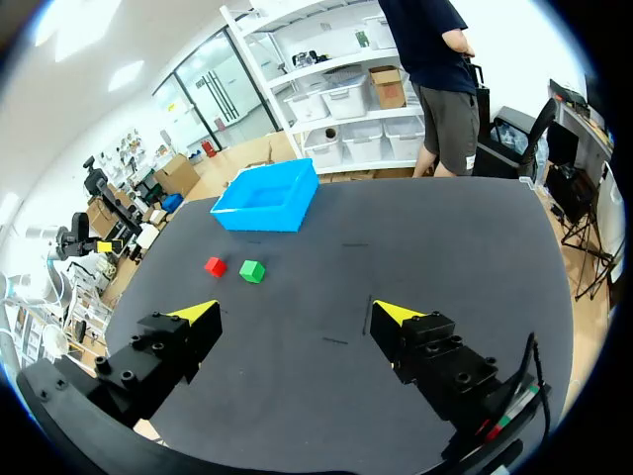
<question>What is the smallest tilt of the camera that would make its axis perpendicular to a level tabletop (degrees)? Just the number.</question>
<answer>44</answer>
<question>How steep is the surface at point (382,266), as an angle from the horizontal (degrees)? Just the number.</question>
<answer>0</answer>
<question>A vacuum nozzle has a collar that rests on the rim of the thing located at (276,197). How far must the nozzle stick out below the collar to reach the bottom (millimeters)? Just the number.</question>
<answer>68</answer>
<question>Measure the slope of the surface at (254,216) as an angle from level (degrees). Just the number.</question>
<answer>86</answer>
